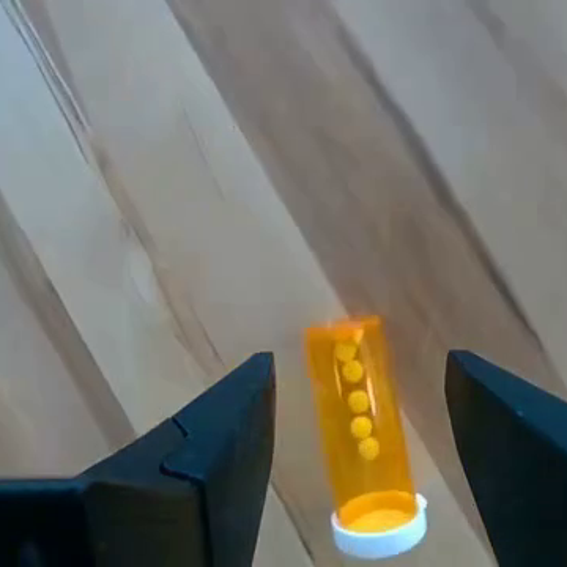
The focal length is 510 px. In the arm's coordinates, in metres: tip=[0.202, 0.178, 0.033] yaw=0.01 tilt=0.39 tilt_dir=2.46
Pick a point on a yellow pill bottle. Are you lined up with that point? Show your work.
Yellow pill bottle: pixel (378, 518)
Where the gripper would land: (404, 327)
Error right in the picture ≈ -0.005 m
Error up in the picture ≈ -0.055 m
Picture right, in the arm's axes = (cos(yaw), sin(yaw)) = (cos(0.01), sin(0.01)) = (1.000, 0.010)
Picture up, in the arm's axes = (-sin(yaw), cos(yaw)) = (-0.010, 1.000)
Move = error right × picture right + error up × picture up = -0.005 × (1.000, 0.010) + (-0.055) × (-0.010, 1.000) = (-0.004, -0.055) m
Goal = tip + move = (0.202, 0.178) + (-0.004, -0.055) = (0.198, 0.123) m
Length of the move = √((-0.004)² + (-0.055)²) = 0.055 m
Lined up (within 0.02 m)? 0.055 ≥ 0.02, so no
